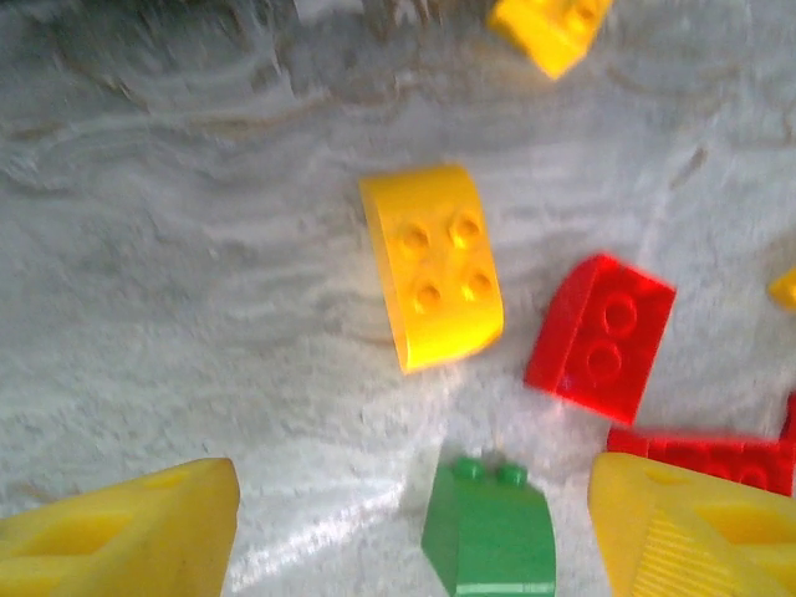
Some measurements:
Picture a shutter sliding down over the image from the top. Which gets covered first: the red brick at (600,336) or the green brick at (488,537)?
The red brick.
Seen from the camera, in which direction would pushing the red brick at (600,336) sideways first bring it nearer to the yellow brick at (433,265): left or right?
Left.
Coming at the yellow brick at (433,265) from the side opposite the red brick at (600,336): is that the right or left in the camera image?
Left.
